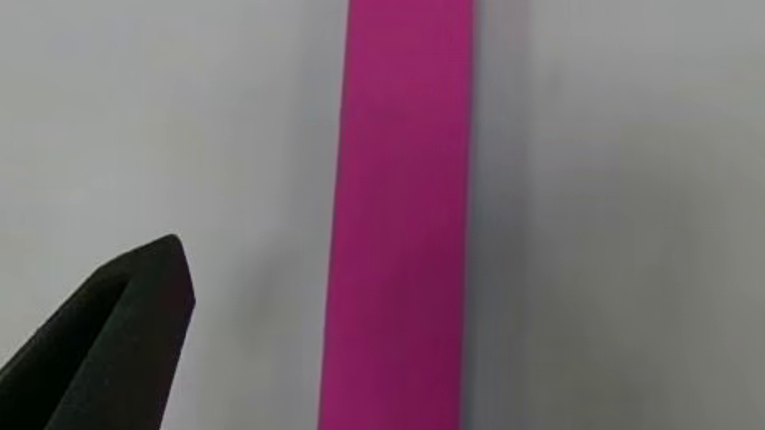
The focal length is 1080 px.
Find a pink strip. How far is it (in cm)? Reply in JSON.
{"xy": [392, 317], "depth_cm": 15.5}
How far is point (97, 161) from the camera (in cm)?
17.6
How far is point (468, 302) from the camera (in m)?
0.170
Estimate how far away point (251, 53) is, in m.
0.182
